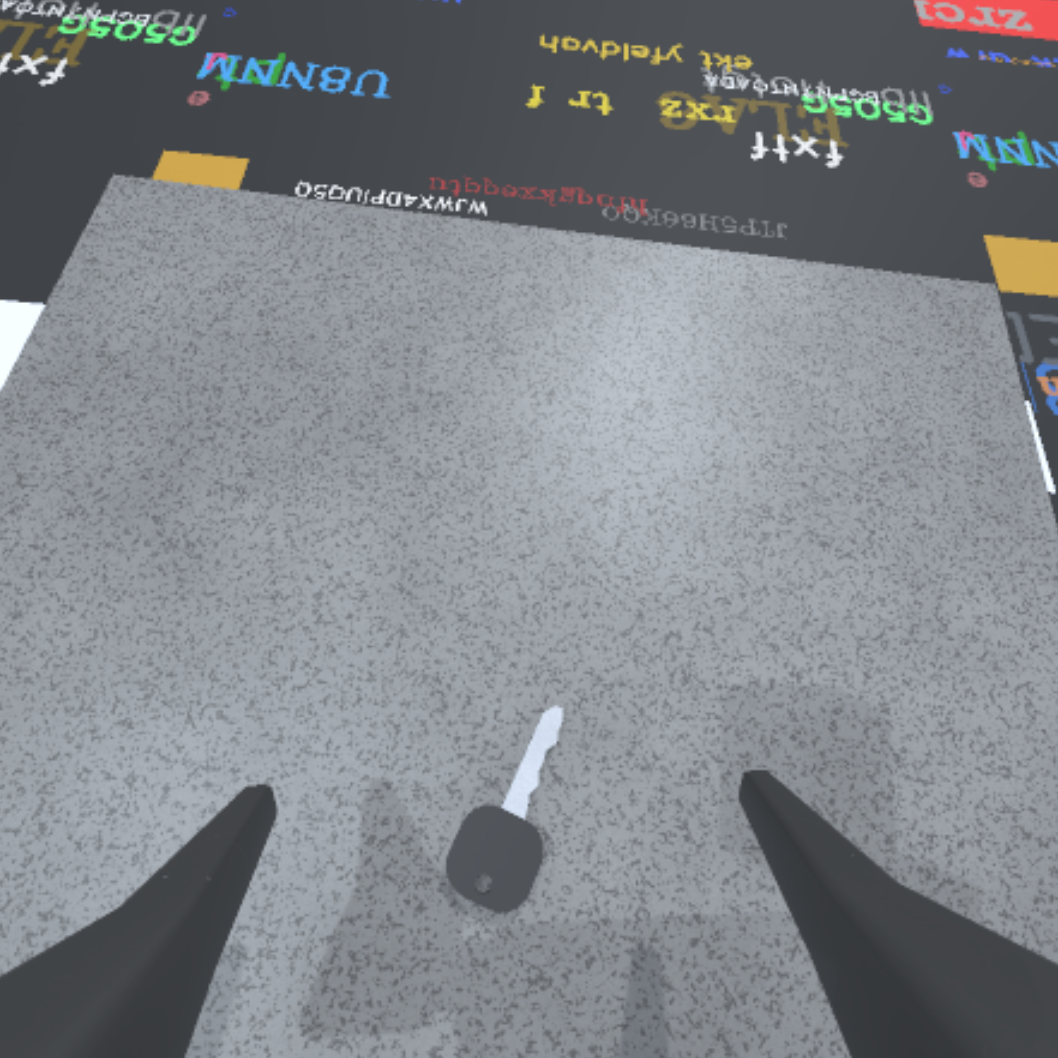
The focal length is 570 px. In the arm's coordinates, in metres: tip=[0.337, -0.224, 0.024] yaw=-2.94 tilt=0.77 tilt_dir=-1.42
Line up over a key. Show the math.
Key: pixel (505, 833)
Going straight down, the gripper lands at: (501, 793)
Offset right in the image ≈ 0.000 m
Offset up in the image ≈ -0.009 m
Image right, in the arm's axes = (cos(yaw), sin(yaw)) = (cos(-2.94), sin(-2.94)) = (-0.980, -0.200)
Image up, in the arm's axes = (-sin(yaw), cos(yaw)) = (0.200, -0.980)
Move = offset right × image right + offset up × image up = 0.000 × (-0.980, -0.200) + (-0.009) × (0.200, -0.980) = (-0.002, 0.009) m
Target = tip + move = (0.337, -0.224) + (-0.002, 0.009) = (0.335, -0.215) m
Distance to move = √((-0.002)² + 0.009²) = 0.009 m
Lined up to begin with (within 0.02 m)? 0.009 < 0.02, so yes
